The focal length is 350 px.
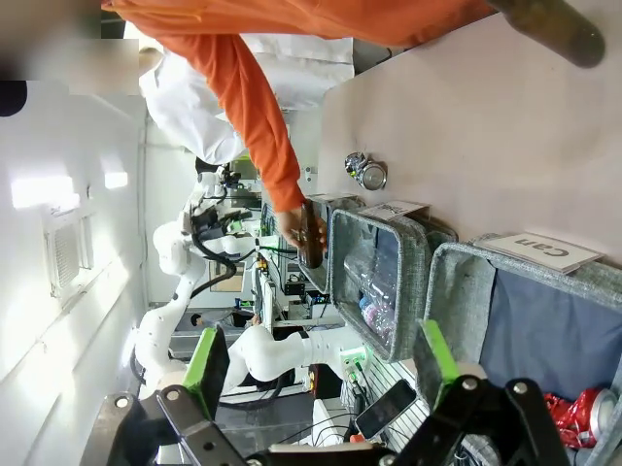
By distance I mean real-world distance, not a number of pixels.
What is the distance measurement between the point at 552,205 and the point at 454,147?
0.203 metres

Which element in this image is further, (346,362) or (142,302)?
(142,302)

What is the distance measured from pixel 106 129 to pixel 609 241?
4.333m

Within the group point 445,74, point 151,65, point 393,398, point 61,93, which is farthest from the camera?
point 61,93

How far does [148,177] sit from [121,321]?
91.51 inches

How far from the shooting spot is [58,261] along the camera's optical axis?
233.9cm

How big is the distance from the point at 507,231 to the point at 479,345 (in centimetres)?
15.8

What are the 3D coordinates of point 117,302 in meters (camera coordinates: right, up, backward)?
(-2.305, -0.748, -3.700)

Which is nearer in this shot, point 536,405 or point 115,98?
point 536,405

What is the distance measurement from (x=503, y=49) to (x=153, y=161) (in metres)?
5.455

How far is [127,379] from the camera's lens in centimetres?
370.2

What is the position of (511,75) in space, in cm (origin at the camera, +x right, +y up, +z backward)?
(25.4, 20.8, -36.2)

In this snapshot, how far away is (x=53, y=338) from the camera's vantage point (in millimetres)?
2098

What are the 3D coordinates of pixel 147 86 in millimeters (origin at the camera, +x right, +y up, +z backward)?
(-553, 514, -1021)

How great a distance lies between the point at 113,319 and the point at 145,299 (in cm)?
149.7

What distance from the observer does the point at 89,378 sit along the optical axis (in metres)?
2.645

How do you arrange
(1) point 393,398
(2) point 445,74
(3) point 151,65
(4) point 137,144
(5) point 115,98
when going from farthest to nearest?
(4) point 137,144
(5) point 115,98
(3) point 151,65
(1) point 393,398
(2) point 445,74

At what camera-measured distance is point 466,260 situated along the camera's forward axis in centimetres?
41.7

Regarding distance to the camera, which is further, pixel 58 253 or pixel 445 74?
pixel 58 253

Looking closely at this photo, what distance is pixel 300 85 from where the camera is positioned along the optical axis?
3.516 feet

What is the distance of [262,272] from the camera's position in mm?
2713

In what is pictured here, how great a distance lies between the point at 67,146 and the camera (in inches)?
97.66

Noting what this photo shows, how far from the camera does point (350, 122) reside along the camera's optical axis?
892 millimetres
